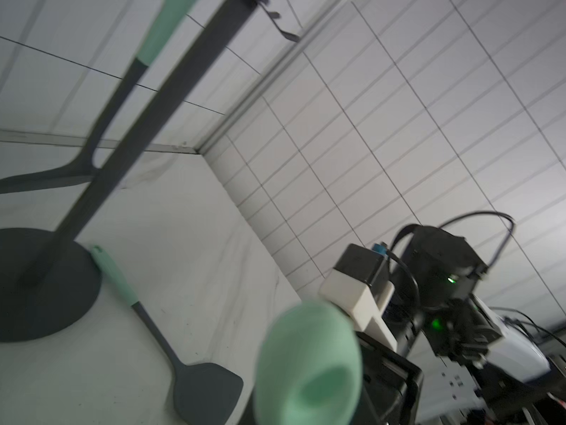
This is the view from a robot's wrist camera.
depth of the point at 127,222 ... 0.455 m.
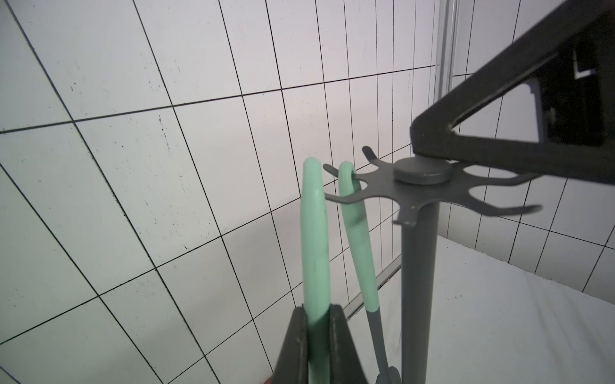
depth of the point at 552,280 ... 0.472 m.
